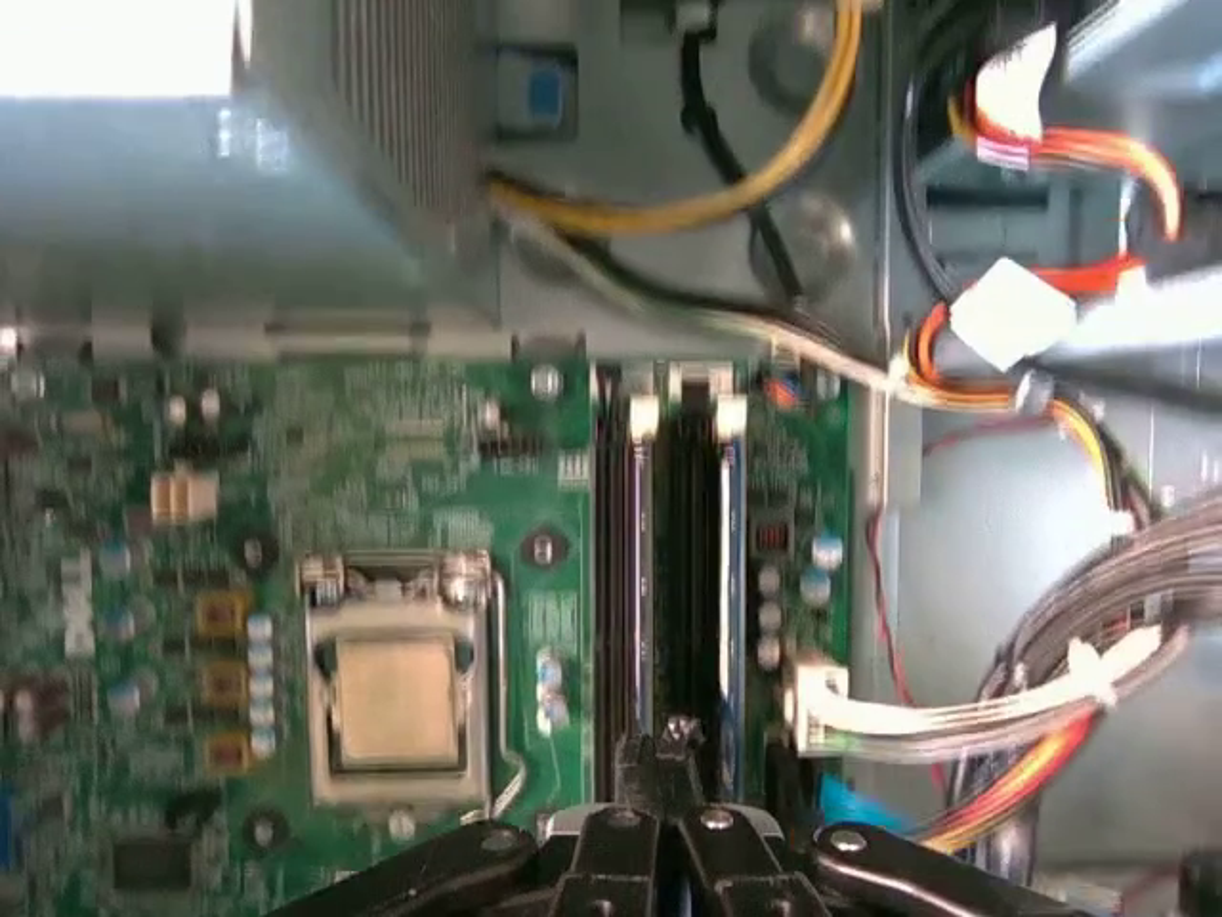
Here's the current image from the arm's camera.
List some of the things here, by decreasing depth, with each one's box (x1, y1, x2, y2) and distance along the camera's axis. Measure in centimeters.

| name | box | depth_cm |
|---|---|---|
| red cable | [865, 510, 945, 797] | 21.8 |
| red cable | [1117, 865, 1178, 917] | 21.7 |
| red cable | [922, 415, 1052, 457] | 21.4 |
| green motherboard | [0, 357, 852, 917] | 19.5 |
| bundled cable | [500, 208, 934, 407] | 18.8 |
| white power connector | [783, 651, 850, 757] | 18.1 |
| bundled cable | [905, 306, 1125, 512] | 17.2 |
| yellow cable | [947, 97, 978, 149] | 15.9 |
| bundled cable | [804, 627, 1163, 762] | 14.6 |
| bundled cable | [920, 493, 1222, 850] | 14.2 |
| yellow cable | [491, 0, 863, 237] | 14.0 |
| bundled cable | [947, 97, 1182, 241] | 13.4 |
| silver metal box | [0, 0, 495, 325] | 7.1 |

